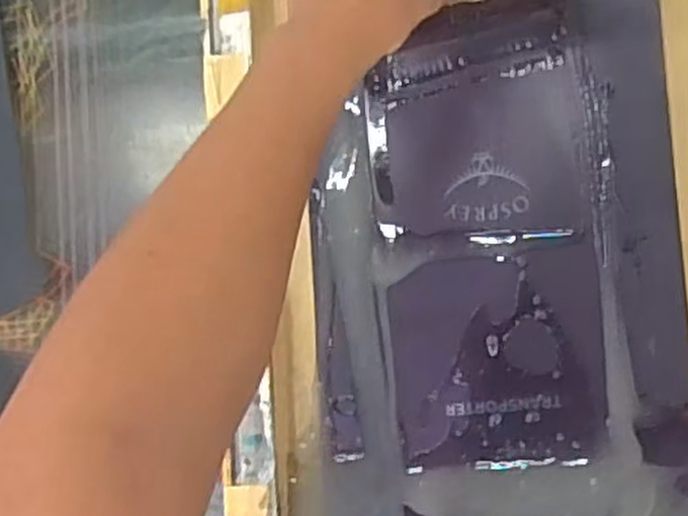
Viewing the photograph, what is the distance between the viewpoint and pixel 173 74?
62.9 cm

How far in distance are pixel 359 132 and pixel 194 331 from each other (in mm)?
301

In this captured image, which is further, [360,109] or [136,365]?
[360,109]

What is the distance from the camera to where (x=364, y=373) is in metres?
0.57

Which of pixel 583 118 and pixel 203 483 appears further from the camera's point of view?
pixel 583 118

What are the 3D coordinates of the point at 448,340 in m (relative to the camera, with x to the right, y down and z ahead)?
(0.076, 0.058, 0.555)

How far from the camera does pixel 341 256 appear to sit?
1.899ft

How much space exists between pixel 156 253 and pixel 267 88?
0.10 m

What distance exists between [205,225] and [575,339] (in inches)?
11.61

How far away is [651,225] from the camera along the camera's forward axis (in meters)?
0.51

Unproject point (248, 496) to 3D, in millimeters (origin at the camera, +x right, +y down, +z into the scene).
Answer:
(-63, 167, 574)

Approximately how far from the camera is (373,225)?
0.57m

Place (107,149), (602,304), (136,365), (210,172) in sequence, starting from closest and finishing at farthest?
(136,365)
(210,172)
(602,304)
(107,149)

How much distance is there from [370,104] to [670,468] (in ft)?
1.09

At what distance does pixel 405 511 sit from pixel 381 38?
1.068ft

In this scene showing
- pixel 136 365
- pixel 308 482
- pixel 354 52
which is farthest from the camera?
pixel 308 482

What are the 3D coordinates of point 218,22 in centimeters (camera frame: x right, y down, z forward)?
(-8.7, -17.1, 59.6)

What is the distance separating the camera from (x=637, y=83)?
51.9cm

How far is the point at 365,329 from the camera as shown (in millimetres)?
575

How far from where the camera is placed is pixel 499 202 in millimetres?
550

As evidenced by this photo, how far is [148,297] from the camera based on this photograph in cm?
31.5

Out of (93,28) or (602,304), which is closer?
(602,304)

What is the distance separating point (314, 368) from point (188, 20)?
0.28 m
